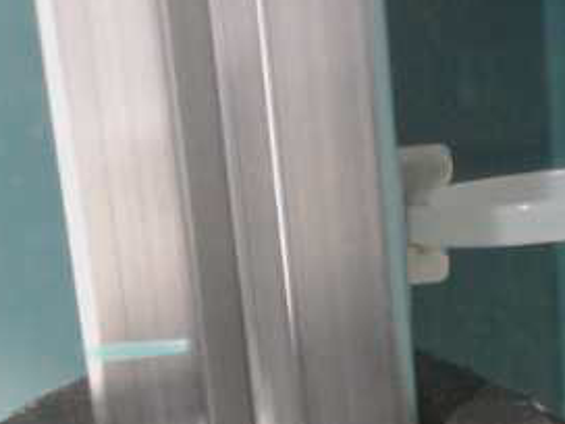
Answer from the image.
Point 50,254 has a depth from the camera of 0.173 meters.
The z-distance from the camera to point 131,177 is 0.113 meters.
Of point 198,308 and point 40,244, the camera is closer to point 198,308.
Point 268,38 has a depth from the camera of 0.112 meters.
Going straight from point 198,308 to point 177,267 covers 0.004 meters.
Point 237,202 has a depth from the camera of 0.114 meters.
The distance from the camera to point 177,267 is 0.113 meters.
